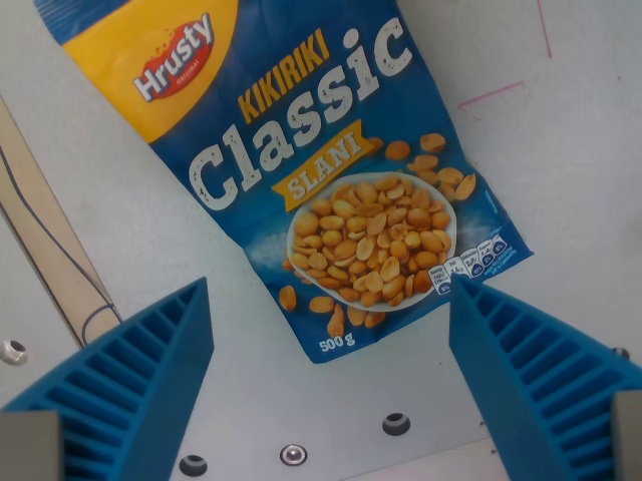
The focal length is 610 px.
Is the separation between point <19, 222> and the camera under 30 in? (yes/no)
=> Yes
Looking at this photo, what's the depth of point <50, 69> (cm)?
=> Depth: 31.0 cm.
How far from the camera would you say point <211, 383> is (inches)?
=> It's 15.4 in away.
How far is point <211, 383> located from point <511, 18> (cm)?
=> Straight line: 27.3 cm.
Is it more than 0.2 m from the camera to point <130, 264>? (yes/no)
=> Yes
